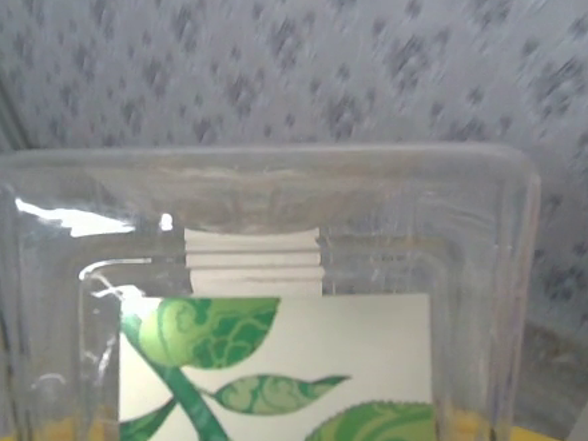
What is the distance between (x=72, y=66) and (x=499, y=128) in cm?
51.2

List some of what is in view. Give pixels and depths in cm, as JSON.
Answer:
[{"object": "leaf-labelled bottle", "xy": [267, 366], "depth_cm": 5.7}]

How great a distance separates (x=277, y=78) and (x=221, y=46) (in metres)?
0.067

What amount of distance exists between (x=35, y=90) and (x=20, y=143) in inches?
4.76

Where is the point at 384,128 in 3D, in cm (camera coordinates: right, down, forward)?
(8.4, -8.6, 49.9)

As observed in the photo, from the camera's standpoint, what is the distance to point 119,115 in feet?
2.211

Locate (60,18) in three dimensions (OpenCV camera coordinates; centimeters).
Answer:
(-27.9, -24.2, 60.8)

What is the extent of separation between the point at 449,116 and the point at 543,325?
0.228 metres

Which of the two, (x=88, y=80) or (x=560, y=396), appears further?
(x=88, y=80)

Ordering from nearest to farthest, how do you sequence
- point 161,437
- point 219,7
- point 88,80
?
point 161,437 < point 219,7 < point 88,80

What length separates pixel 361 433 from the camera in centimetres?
5.7

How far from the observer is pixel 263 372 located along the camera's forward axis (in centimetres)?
5.7

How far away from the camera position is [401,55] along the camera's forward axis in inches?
17.54

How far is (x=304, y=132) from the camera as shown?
1.795 feet

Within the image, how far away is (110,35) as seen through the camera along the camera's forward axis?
587 millimetres

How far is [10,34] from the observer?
2.207 feet

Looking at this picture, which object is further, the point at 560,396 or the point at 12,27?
the point at 12,27

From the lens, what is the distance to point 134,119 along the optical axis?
0.663 metres
